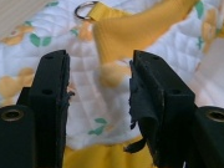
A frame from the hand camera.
What's the distance to the garment @ (106, 35) from the camera position in m? Digits only. -> 0.147
The spot at (71, 163): less than 0.38 m from camera? -> yes
Roughly how far is the spot at (138, 82) from the garment @ (106, 35) in the actual scene in m? Digits only. -> 0.057
Please report the distance between the lens and the spot at (214, 131). (in m) Digits only. -> 0.068
